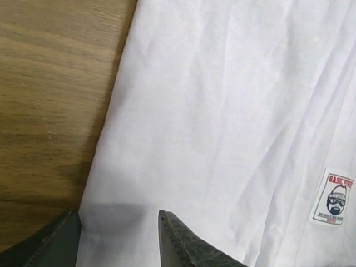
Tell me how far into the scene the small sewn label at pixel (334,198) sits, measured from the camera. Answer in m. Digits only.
0.239

